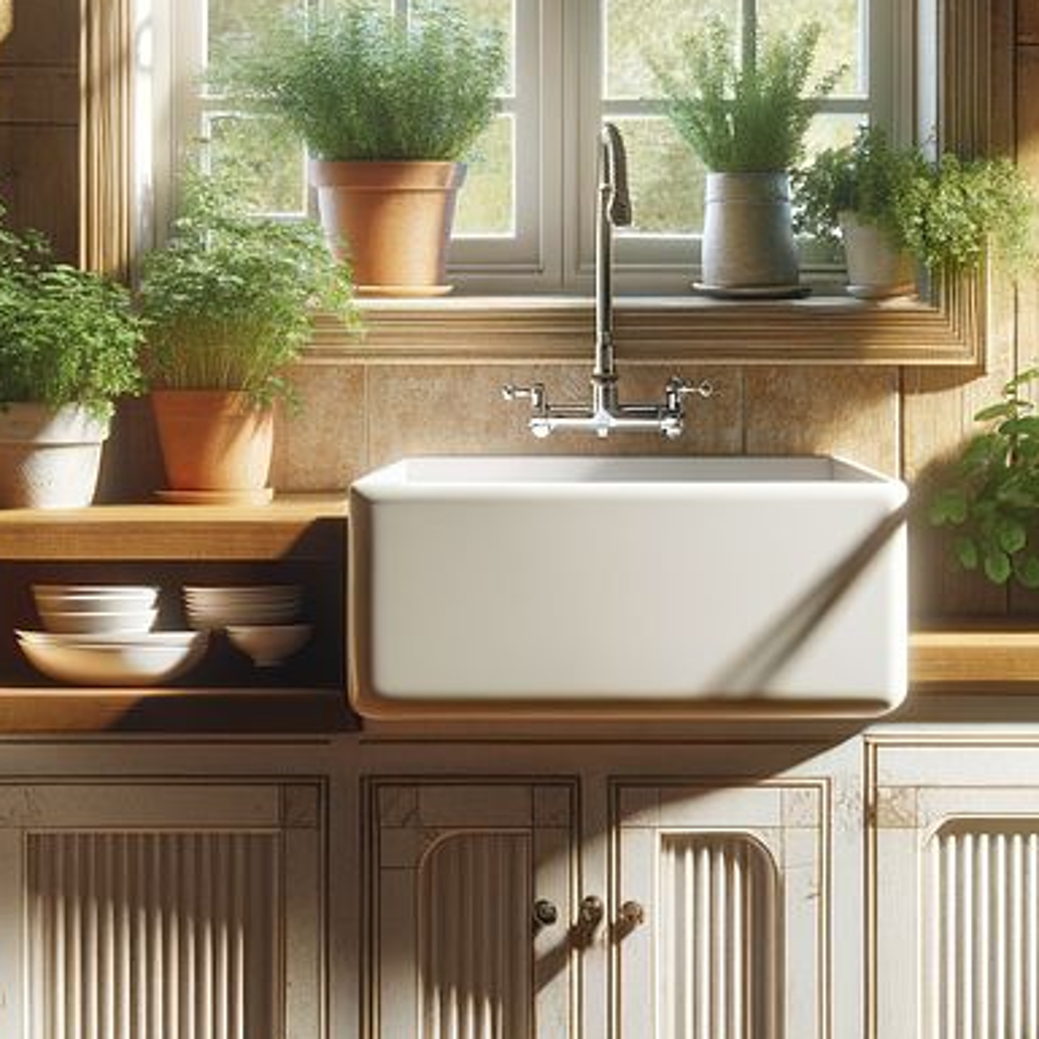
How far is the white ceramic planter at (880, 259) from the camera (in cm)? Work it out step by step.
Endpoints: (879, 224), (879, 304)
Actual size ≈ 11.0 cm
Size in the image = 304 - 224 = 80 px
Focal length ≈ 2250 px
Depth = focal length * actual size / size in the image = 2250 * 11.0 / 80 = 309.4 cm
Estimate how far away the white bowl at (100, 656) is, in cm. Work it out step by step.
Endpoints: (18, 648), (206, 648)
Actual size ≈ 22.5 cm
Size in the image = 206 - 18 = 188 px
Depth = focal length * actual size / size in the image = 2250 * 22.5 / 188 = 269.3 cm
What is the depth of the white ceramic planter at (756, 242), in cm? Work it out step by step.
Endpoints: (750, 173), (750, 297)
Actual size ≈ 17.2 cm
Size in the image = 297 - 173 = 124 px
Depth = focal length * actual size / size in the image = 2250 * 17.2 / 124 = 312.1 cm
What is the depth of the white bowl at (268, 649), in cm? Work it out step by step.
Endpoints: (226, 639), (310, 635)
Actual size ≈ 10.2 cm
Size in the image = sqrt((310 - 226)^2 + (639 - 635)^2) = 84 px
Depth = focal length * actual size / size in the image = 2250 * 10.2 / 84 = 273.2 cm
